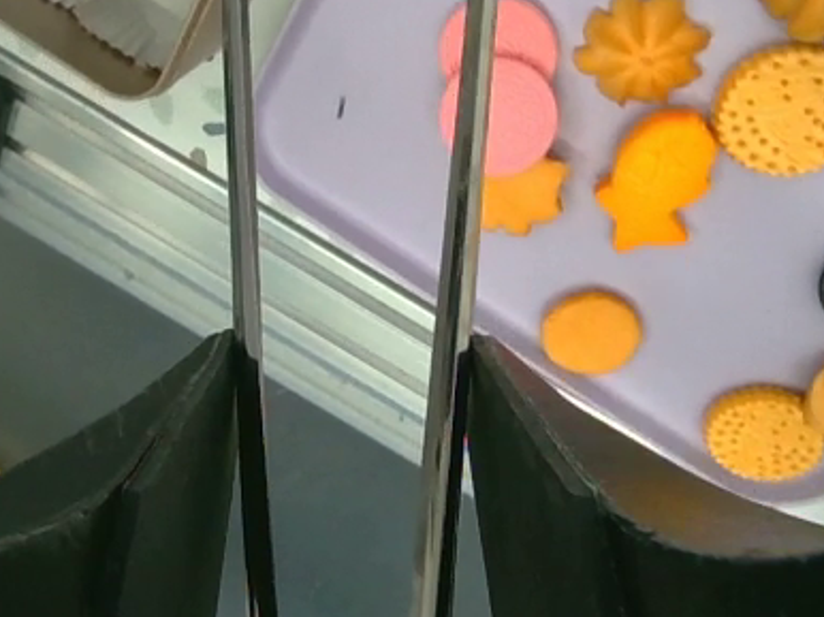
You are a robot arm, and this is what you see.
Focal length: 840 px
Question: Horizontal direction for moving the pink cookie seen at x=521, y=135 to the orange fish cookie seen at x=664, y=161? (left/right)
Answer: Right

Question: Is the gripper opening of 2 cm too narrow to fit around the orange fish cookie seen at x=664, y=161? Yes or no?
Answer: Yes

